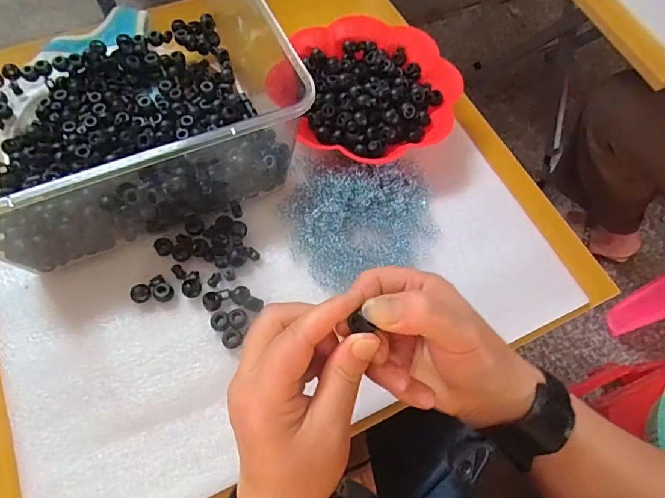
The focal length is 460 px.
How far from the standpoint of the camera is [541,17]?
1.286 m

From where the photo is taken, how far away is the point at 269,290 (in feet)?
1.434

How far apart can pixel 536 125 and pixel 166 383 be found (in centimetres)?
105.9

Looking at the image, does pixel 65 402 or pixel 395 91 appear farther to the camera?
pixel 395 91

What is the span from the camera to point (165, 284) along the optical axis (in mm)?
421

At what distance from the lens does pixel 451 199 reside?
0.487m

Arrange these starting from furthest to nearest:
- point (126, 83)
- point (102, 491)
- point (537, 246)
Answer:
point (126, 83), point (537, 246), point (102, 491)

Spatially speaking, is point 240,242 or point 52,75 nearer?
point 240,242

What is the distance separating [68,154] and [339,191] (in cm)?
27.3

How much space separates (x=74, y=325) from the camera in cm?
40.7

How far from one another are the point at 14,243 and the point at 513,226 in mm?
460

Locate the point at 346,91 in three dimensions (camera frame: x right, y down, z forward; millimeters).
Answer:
(15, -170, 498)

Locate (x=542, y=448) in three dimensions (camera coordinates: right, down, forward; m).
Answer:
(0.136, 0.129, 0.294)

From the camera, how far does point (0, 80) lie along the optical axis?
49.3 cm

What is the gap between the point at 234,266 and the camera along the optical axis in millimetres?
436

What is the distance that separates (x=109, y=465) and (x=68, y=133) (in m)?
0.334

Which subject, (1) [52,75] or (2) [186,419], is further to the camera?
(1) [52,75]

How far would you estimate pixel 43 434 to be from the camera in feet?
1.198

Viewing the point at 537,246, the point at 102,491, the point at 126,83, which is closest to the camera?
the point at 102,491

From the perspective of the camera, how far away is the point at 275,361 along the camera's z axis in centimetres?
24.3

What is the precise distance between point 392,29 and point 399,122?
0.438ft

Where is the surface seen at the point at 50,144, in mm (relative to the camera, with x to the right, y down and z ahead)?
(-289, -108, 468)

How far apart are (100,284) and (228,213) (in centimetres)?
13.7
